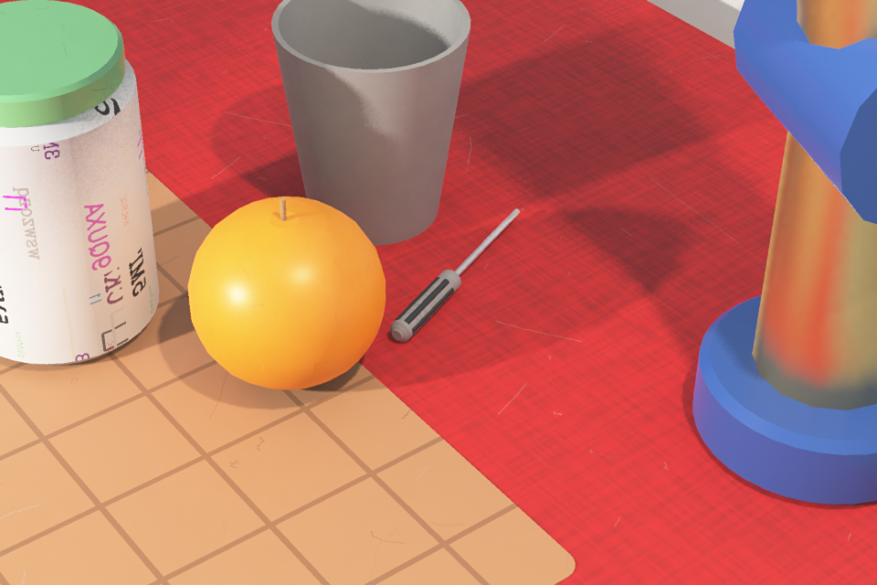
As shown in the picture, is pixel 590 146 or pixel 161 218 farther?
pixel 590 146

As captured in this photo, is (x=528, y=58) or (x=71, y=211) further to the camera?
(x=528, y=58)

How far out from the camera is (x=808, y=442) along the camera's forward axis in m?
0.69

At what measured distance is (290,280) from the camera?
0.71 m

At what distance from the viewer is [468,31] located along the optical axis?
0.80m

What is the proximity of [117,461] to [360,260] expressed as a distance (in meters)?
0.13

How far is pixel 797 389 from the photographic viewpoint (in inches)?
27.67

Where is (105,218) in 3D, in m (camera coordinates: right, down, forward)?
(-0.138, -0.031, 0.731)

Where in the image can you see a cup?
[373, 115]

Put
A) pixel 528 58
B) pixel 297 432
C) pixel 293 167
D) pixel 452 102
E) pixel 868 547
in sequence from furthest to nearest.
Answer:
pixel 528 58 > pixel 293 167 > pixel 452 102 > pixel 297 432 > pixel 868 547

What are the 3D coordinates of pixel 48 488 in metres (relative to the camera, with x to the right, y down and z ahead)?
(-0.157, 0.079, 0.711)

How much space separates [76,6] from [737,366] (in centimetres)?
31.4

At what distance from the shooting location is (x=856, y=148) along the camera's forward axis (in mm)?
600

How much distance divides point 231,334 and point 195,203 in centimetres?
16.7

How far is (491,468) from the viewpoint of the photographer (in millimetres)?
724

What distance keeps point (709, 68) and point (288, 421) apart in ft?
1.19

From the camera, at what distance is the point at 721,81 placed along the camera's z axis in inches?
38.00

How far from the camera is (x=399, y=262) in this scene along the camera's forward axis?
83.3 cm
